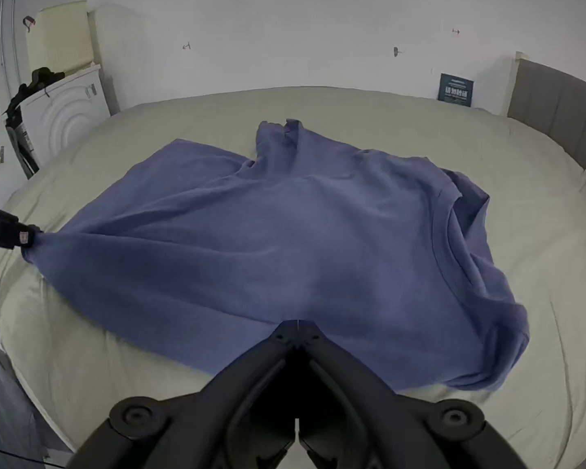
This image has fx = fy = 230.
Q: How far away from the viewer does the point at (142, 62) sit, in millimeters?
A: 868 millimeters
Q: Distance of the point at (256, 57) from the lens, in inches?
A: 32.6 inches
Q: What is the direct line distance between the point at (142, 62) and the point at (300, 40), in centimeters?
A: 89.2 centimeters
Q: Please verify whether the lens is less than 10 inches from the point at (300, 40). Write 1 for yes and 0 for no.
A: 0
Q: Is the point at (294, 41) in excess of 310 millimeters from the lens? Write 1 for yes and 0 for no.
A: 1
